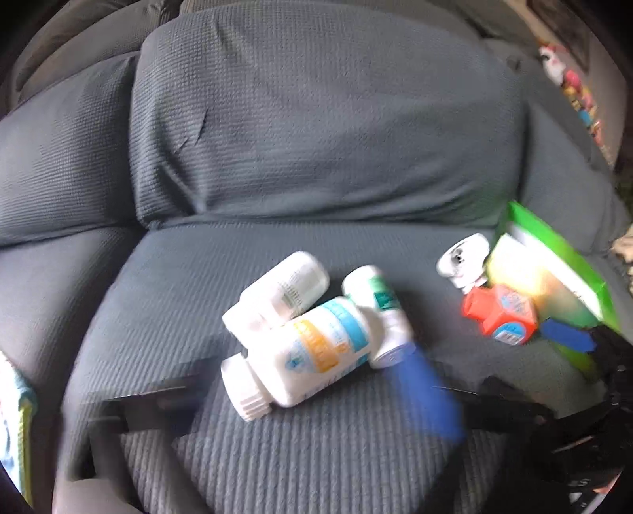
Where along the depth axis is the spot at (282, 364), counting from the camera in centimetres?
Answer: 12.5 cm
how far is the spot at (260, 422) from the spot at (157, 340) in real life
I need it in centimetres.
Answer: 11.3 cm
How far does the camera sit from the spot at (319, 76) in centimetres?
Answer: 20.8 cm
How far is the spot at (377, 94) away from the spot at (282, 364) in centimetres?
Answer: 28.0 cm
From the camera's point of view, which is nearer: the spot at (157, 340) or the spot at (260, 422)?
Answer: The spot at (260, 422)
